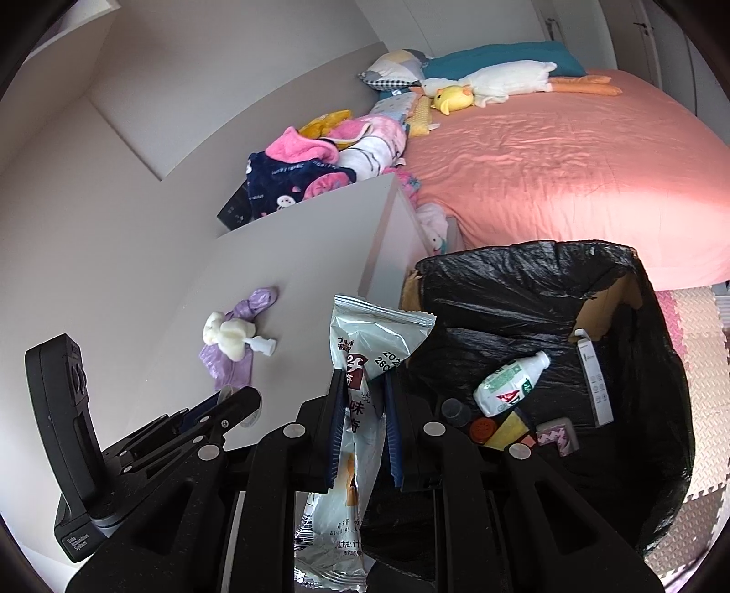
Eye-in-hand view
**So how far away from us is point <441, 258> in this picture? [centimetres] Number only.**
36.5

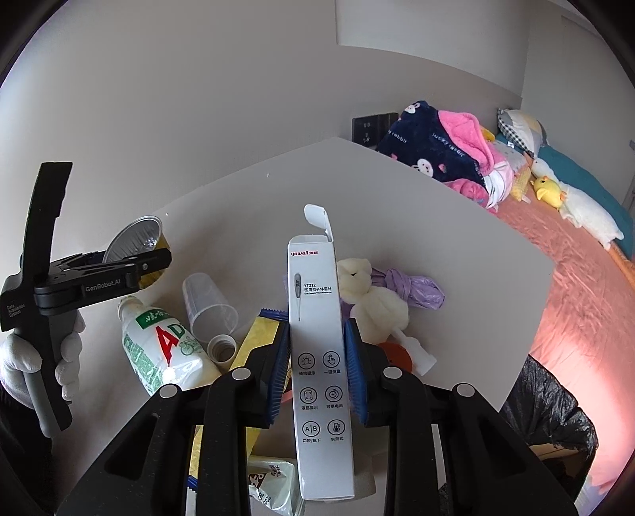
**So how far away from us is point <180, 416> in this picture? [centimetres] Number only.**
5.7

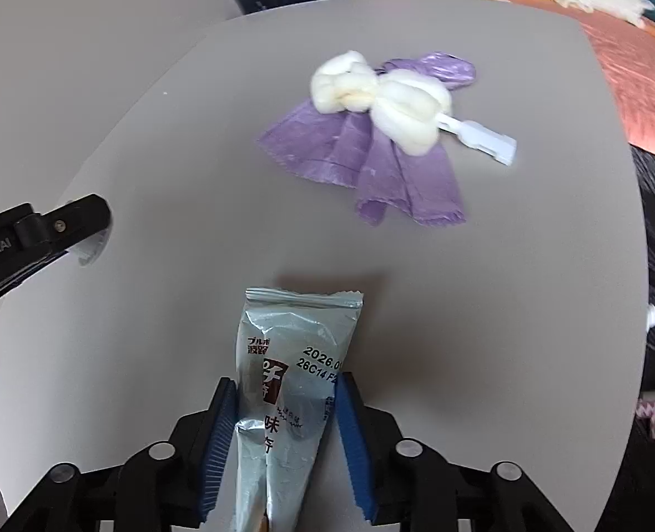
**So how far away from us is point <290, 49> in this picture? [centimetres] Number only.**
28.3

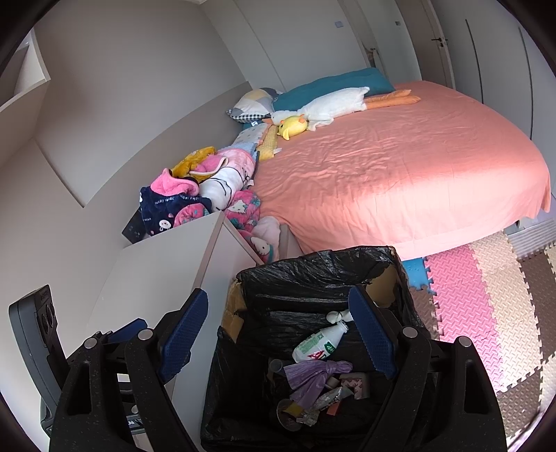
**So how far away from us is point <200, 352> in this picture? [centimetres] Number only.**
29.6

